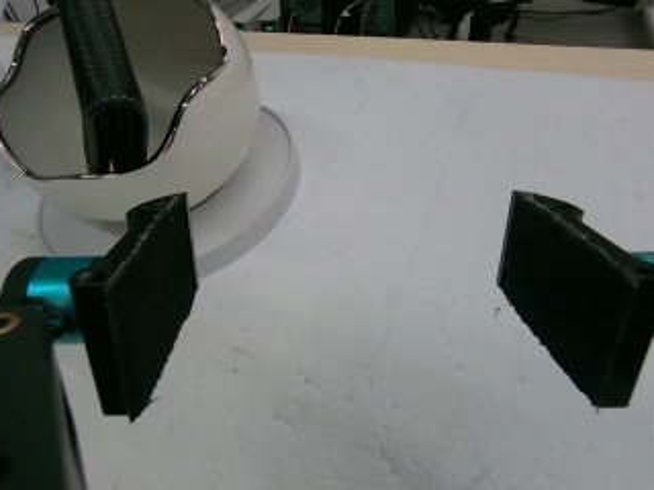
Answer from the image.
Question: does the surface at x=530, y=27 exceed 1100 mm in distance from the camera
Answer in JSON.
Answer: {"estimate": true}

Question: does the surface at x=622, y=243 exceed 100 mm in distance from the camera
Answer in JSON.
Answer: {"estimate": true}

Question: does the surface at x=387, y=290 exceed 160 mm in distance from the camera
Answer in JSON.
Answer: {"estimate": true}

